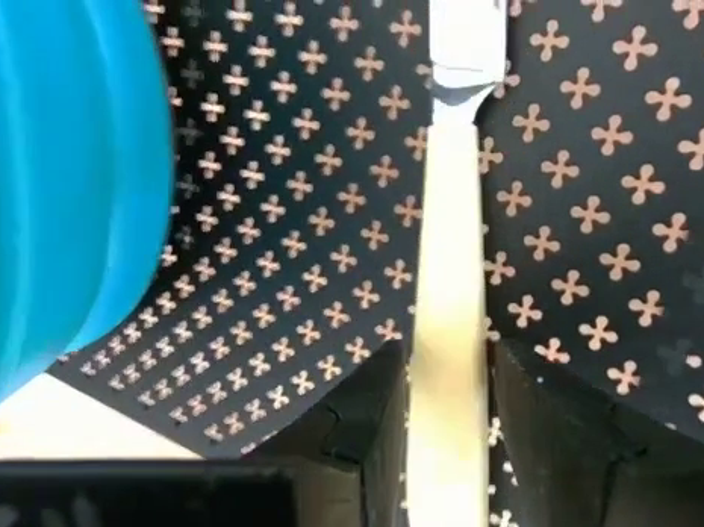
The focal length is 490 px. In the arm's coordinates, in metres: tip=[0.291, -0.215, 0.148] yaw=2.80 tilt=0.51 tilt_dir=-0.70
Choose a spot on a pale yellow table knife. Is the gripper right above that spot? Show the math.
Pale yellow table knife: at (447, 482)
Spot straight below the gripper: (447, 357)
Error right in the picture ≈ 0.002 m
Error up in the picture ≈ -0.028 m
Picture right, in the arm's axes = (cos(yaw), sin(yaw)) = (cos(2.80), sin(2.80)) = (-0.942, 0.335)
Picture up, in the arm's axes = (-sin(yaw), cos(yaw)) = (-0.335, -0.942)
Move = error right × picture right + error up × picture up = 0.002 × (-0.942, 0.335) + (-0.028) × (-0.335, -0.942) = (0.007, 0.027) m
Goal = tip + move = (0.291, -0.215) + (0.007, 0.027) = (0.298, -0.188) m
Length of the move = √(0.007² + 0.027²) = 0.028 m
Lined up (within 0.02 m)? 0.028 ≥ 0.02, so no
